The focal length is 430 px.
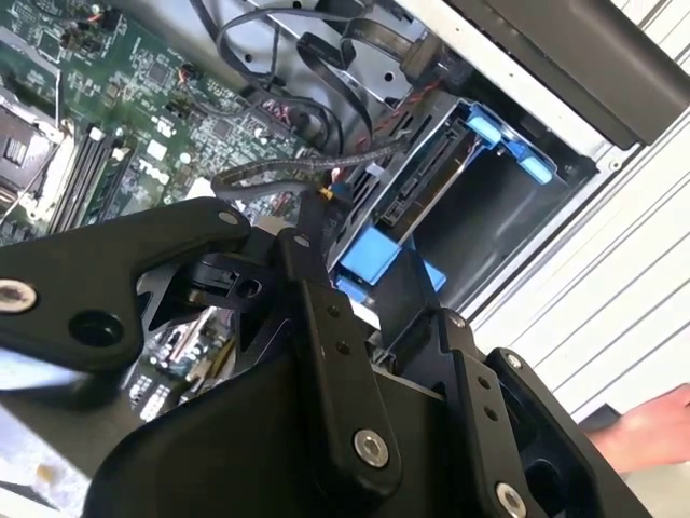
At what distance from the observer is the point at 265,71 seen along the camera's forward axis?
0.322 meters

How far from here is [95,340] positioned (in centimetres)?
7.0

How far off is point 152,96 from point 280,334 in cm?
30.0

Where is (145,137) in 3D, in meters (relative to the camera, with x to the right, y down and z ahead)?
(-0.159, -0.095, 0.339)

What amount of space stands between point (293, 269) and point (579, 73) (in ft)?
0.471

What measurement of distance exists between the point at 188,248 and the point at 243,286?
2.2cm

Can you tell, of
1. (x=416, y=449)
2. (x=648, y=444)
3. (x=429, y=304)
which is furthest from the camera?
(x=648, y=444)

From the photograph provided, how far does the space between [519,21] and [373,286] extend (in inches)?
5.39

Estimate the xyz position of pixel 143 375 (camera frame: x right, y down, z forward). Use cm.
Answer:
(-20.0, 11.8, 42.6)

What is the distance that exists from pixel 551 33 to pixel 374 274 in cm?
13.1

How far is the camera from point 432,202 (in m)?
0.213

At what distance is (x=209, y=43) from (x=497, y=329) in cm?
35.5

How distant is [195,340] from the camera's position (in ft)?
1.341

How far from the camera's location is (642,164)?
1.116 feet

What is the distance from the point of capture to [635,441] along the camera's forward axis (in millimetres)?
573

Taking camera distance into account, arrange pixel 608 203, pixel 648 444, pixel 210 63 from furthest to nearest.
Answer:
1. pixel 648 444
2. pixel 608 203
3. pixel 210 63

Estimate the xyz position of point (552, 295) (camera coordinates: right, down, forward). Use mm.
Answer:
(195, 35, 396)

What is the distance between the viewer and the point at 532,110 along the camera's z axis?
17.4cm

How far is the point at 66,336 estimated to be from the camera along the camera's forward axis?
2.44 inches

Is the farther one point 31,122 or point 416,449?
point 31,122

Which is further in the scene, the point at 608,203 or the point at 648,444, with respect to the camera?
the point at 648,444

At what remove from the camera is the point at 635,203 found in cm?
35.3

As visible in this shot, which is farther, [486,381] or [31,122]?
[31,122]
